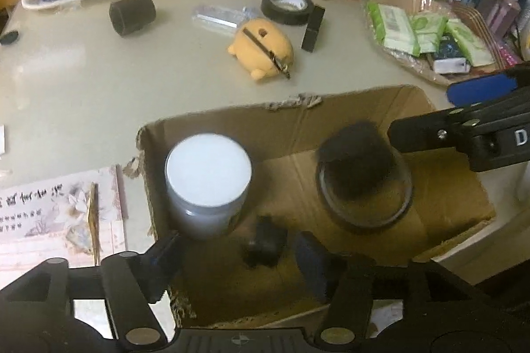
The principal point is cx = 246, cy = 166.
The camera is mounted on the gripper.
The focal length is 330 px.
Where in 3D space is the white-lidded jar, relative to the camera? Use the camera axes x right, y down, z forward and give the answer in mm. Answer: [-18, 3, 197]
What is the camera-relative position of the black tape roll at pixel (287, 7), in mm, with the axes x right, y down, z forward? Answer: [66, -217, 417]
